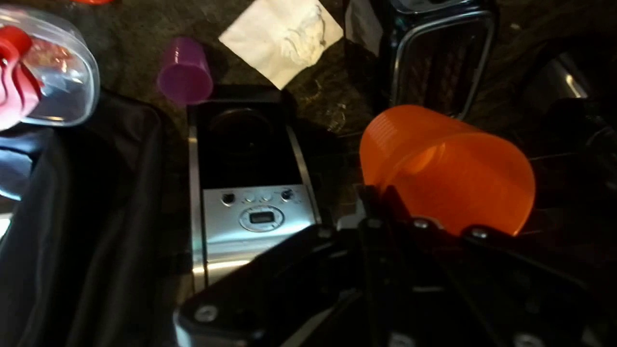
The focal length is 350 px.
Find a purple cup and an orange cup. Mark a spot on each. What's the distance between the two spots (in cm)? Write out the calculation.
Purple cup: pixel (185, 83), depth ≈ 53.2 cm
Orange cup: pixel (457, 172), depth ≈ 23.2 cm
Offset in the image plane ≈ 31.6 cm
Depth offset = 53.2 − 23.2 = 30.0 cm
Distance = √(offset in the image plane² + depth offset²) = √(31.6² + 30.0²) = 43.6 cm
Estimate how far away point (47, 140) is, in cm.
60.9
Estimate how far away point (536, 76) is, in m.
0.786
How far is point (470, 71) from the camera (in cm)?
49.8
